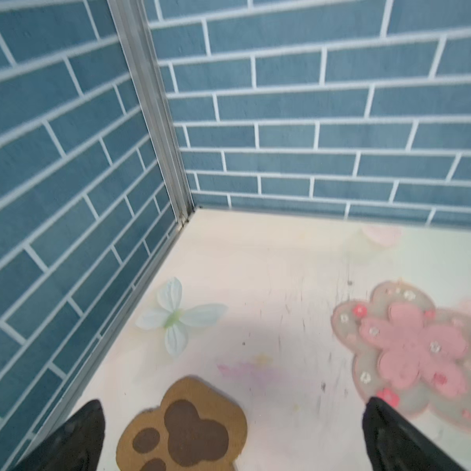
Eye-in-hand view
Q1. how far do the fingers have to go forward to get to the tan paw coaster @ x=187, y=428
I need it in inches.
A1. 3.5 inches.

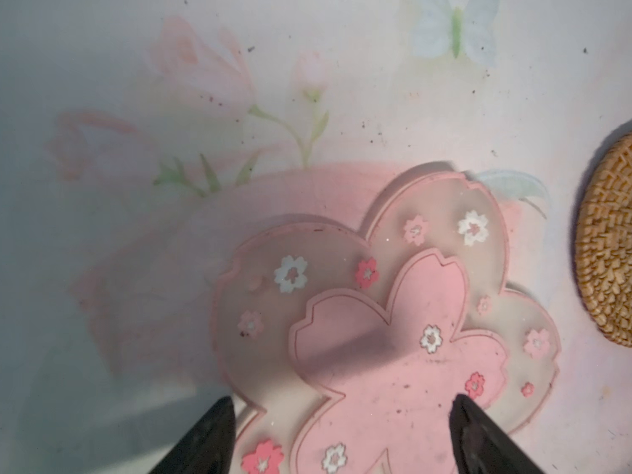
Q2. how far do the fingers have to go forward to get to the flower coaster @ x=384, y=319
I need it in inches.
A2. 0.8 inches.

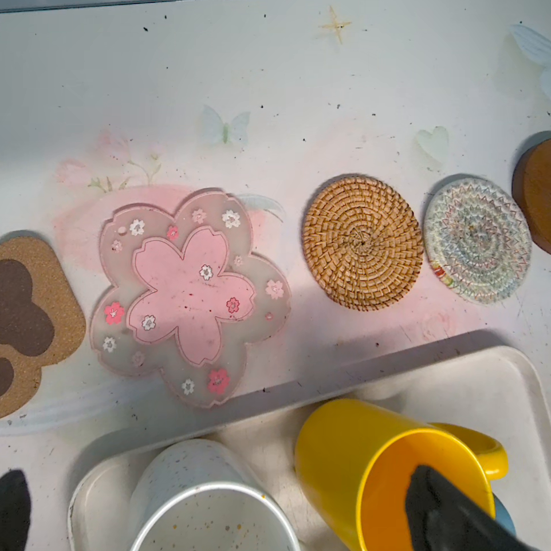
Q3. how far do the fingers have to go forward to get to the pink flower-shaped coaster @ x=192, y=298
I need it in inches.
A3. 7.4 inches.

